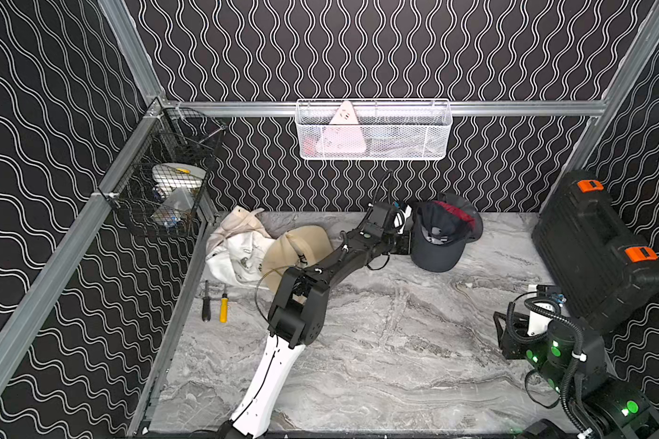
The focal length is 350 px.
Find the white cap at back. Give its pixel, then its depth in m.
(239, 259), 1.047 m
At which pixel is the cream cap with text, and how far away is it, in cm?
(239, 220), 115.2 cm
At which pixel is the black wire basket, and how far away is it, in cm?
(162, 189), 84.3 cm
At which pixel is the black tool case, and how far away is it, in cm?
(582, 246), 89.1 cm
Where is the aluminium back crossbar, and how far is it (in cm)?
(169, 105), 92.7 cm
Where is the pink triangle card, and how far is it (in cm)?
(343, 135), 88.4 cm
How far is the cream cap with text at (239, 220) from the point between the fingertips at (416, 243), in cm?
57.7
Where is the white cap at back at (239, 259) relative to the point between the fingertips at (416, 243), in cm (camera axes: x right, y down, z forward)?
-52.2, 4.7, 1.8
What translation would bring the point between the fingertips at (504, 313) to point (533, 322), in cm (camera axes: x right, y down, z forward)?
1.7, 0.1, -8.4
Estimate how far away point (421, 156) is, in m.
0.930
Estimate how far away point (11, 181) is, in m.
1.067
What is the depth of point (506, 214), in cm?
125.8
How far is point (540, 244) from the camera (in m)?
1.089
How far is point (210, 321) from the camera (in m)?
0.970
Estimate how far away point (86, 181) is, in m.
0.710
